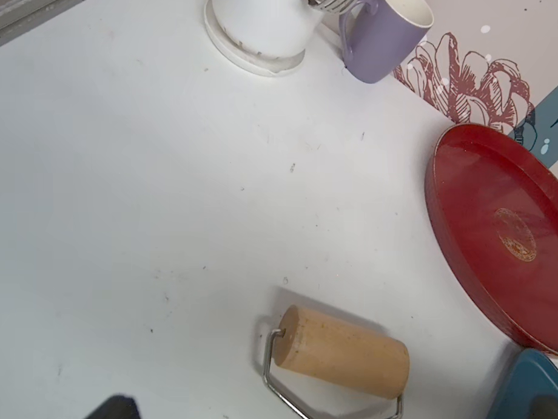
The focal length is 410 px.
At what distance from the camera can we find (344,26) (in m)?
0.45

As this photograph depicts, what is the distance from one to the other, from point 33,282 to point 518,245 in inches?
19.38

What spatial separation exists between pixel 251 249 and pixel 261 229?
0.069 ft

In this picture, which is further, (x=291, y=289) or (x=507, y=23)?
(x=507, y=23)

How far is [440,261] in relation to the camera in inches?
16.32

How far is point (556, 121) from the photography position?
0.53 meters

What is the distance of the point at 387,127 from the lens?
49.1 centimetres

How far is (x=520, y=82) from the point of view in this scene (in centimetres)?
51.2

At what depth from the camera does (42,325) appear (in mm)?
262

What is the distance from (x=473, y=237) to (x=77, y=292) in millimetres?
393

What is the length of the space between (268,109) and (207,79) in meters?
0.06

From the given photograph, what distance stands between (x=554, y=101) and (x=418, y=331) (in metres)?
0.39

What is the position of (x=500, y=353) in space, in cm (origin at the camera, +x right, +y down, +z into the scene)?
(22.0, 13.2, 38.6)

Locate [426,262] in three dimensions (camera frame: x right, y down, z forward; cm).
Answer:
(15.3, 5.0, 40.7)

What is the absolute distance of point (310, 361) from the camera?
0.28 m

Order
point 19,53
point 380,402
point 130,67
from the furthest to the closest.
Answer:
point 130,67, point 19,53, point 380,402

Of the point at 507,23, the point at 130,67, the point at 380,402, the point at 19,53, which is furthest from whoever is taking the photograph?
the point at 507,23

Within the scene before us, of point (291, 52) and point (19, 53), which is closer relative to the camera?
point (19, 53)

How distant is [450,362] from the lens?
0.36 meters

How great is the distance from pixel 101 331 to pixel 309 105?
0.29 m

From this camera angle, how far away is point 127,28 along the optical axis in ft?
1.31

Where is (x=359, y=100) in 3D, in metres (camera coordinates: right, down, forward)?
(0.103, -0.129, 0.496)
